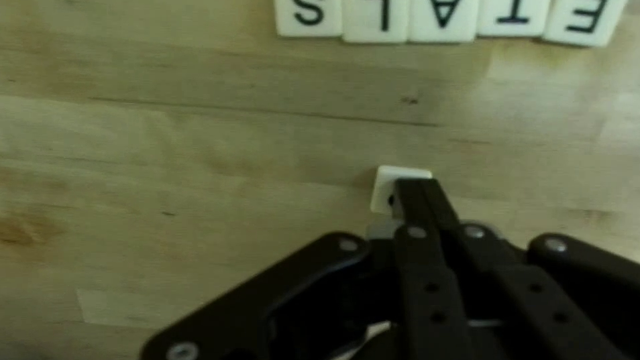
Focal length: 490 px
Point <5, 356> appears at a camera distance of 254 mm.
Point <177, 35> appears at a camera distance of 147 mm.
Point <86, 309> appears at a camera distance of 228 mm.
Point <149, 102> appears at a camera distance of 162 mm.
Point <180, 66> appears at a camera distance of 153 mm.
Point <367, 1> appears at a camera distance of 134 mm.
